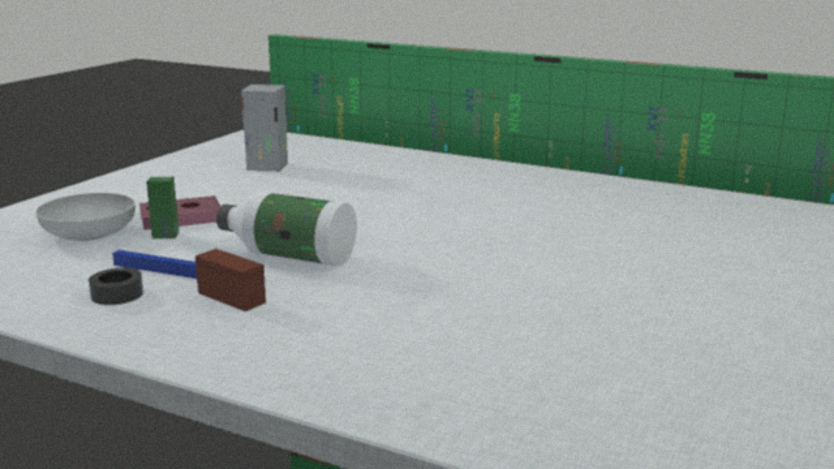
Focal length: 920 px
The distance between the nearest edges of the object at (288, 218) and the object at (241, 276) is 68 mm.
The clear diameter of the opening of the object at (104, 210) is 106 mm.
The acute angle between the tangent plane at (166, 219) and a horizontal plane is 89°.
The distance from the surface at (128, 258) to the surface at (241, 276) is 180 mm.
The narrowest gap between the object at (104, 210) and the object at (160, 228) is 23 mm.
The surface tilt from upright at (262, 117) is 0°.
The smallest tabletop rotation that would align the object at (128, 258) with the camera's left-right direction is 21°.
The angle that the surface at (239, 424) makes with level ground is 90°.
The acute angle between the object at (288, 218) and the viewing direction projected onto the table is 67°.
